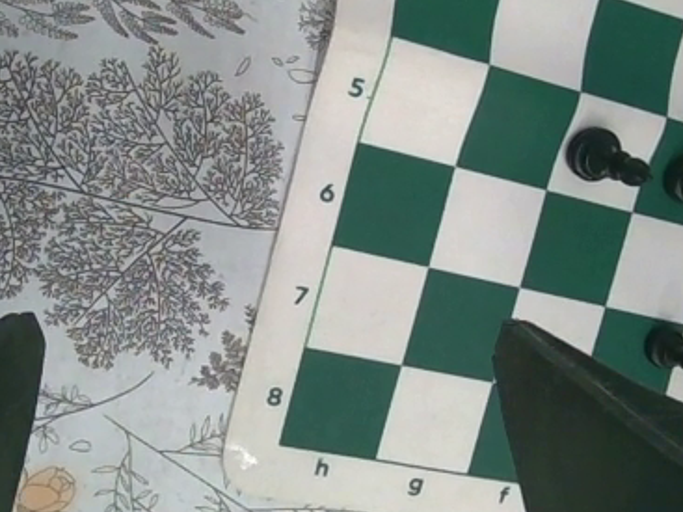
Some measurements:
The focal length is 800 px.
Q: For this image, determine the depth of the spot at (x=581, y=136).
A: around 29 cm
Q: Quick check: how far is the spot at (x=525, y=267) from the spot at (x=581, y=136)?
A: around 5 cm
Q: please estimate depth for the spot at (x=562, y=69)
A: around 29 cm
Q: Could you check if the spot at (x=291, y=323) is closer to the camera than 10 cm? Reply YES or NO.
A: NO
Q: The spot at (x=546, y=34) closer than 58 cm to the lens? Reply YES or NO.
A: YES
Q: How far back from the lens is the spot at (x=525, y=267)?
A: around 30 cm
